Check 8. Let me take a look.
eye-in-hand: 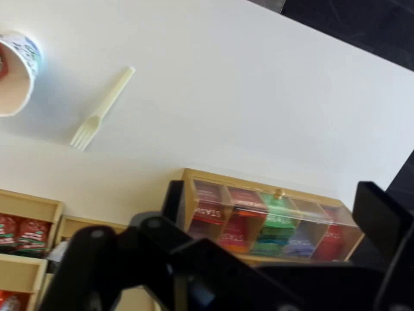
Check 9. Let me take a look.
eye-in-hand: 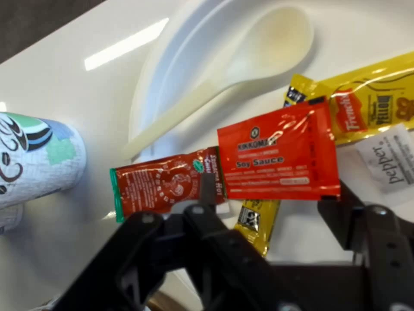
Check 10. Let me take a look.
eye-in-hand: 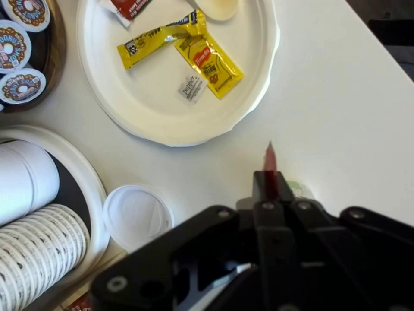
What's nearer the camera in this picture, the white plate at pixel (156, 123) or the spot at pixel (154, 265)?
It looks like the spot at pixel (154, 265) is nearer.
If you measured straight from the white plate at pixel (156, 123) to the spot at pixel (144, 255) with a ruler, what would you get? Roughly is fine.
Around 276 millimeters.
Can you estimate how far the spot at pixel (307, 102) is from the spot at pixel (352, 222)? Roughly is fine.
Approximately 228 millimeters.
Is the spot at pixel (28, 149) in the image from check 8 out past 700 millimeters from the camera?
No
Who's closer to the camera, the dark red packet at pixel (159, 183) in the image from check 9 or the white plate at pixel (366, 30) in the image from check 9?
The white plate is closer.
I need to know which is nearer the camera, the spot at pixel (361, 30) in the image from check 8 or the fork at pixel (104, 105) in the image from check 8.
That would be the fork at pixel (104, 105) in the image from check 8.
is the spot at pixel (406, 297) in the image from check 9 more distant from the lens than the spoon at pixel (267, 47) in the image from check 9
No
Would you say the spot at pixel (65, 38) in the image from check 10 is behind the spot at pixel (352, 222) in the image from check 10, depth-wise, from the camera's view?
Yes
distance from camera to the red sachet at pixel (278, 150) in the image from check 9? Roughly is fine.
The camera is 168 millimeters from the red sachet at pixel (278, 150) in the image from check 9.
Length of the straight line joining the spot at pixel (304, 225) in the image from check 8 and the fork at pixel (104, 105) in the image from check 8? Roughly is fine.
I get 398 millimeters.
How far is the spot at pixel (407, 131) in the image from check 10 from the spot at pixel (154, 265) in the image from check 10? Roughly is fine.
Estimated: 301 millimeters.
